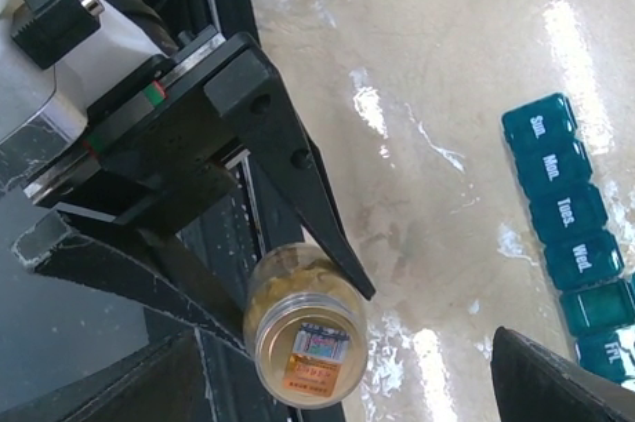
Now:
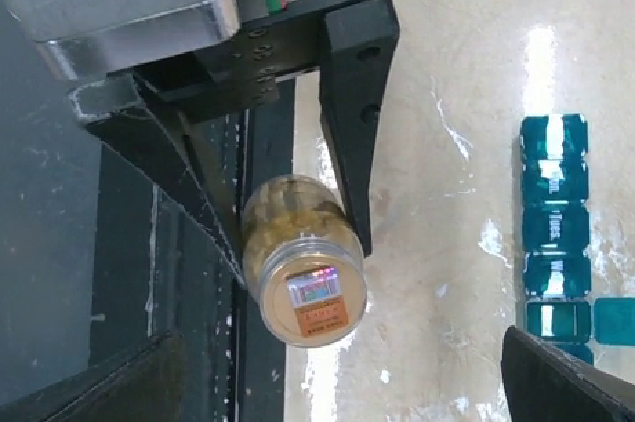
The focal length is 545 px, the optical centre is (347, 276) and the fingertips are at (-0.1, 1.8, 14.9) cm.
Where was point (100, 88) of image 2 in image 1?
[34, 233]
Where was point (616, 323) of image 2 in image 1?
out of view
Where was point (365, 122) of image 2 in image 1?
[299, 168]
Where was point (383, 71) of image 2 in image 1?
[286, 114]
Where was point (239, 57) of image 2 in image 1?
[155, 157]
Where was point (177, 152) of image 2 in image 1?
[137, 264]
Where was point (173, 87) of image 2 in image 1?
[125, 209]
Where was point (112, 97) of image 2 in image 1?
[46, 236]
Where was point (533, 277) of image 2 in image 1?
[559, 269]
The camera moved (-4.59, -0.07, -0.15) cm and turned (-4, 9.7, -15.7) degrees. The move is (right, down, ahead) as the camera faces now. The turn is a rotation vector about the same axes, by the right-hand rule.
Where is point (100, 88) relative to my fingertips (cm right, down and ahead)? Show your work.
In image 1: (34, 233)
Lens distortion: small
With the camera's turn undone = (34, 233) rotated by (4, -9.7, 15.7) degrees = (-75, 78)
Shift in x = -75 − 100 = -175 px
Pixels from centre = -75 − 347 = -422 px
Depth = (focal length × move right − pixels from centre × move ahead) / shift = (545 × (-4.59) − (-422) × (-0.15)) / (-175) = (-2501.55 − 63.3) / (-175) = -2564.85 / (-175) = 14.7 cm
Right of the camera = (x − centre x) × depth / focal length = (100 − 347) × 14.7 / 545 = -6.7 cm
Down from the camera = (y − centre y) × depth / focal length = (88 − 276) × 14.7 / 545 = -5.1 cm
Offset = (right, down, depth) − fingertips = (-6.7, -5.1, 14.7) − (-0.1, 1.8, 14.9) = (-6.6, -6.9, -0.2) cm
Between the fingers? no
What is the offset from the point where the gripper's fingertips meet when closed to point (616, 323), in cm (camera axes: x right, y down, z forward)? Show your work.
In image 1: out of view, so can't triangulate
Estimated depth ≈ 31.7 cm
Right of the camera ≈ 15.8 cm
Down from the camera ≈ 2.8 cm
Offset = (right, down, depth) − fingertips = (15.8, 2.8, 31.7) − (-0.1, 1.8, 14.9) = (15.9, 1.0, 16.8) cm
Between the fingers? no
